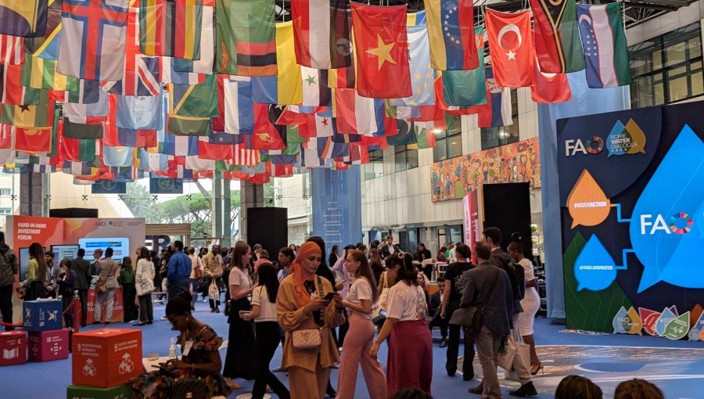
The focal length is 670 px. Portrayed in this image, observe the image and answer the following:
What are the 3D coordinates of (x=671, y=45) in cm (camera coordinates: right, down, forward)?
(915, -440, 1931)

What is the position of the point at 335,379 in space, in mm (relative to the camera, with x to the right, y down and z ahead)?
(-202, 2158, 8109)

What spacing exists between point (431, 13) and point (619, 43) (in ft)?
10.9

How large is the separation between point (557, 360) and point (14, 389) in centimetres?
679

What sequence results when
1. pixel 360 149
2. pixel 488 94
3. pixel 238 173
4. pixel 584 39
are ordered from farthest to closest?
pixel 238 173 > pixel 360 149 > pixel 488 94 > pixel 584 39

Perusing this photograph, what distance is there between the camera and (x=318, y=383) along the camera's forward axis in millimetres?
5281

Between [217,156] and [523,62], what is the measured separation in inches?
335

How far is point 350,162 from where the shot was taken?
752 inches

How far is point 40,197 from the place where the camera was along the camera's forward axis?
94.6 feet

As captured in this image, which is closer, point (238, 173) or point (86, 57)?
point (86, 57)

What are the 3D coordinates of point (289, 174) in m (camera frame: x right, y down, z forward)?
(-2.15, -0.88, 23.31)

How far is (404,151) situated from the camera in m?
32.1

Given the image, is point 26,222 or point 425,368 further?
point 26,222

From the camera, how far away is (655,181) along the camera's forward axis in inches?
431

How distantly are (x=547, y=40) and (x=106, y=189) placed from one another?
20.8 metres

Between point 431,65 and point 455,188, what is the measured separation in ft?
57.0

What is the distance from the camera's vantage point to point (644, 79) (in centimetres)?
2038

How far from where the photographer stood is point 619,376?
7.63 m

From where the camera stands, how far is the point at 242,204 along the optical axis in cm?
2955

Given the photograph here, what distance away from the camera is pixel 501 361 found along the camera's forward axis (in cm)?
680

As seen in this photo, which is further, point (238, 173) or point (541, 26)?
point (238, 173)

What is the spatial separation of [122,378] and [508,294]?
3.67 m

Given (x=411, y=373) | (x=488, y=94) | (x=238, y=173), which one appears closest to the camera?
(x=411, y=373)
